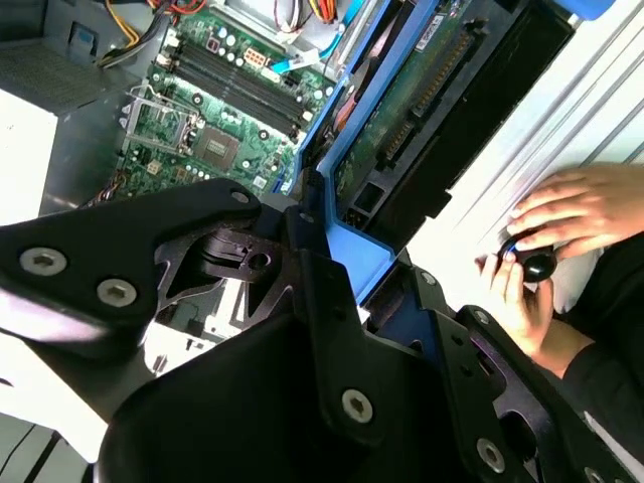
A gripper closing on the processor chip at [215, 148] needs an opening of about 3.9 cm.
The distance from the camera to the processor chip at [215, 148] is 42.8 cm.
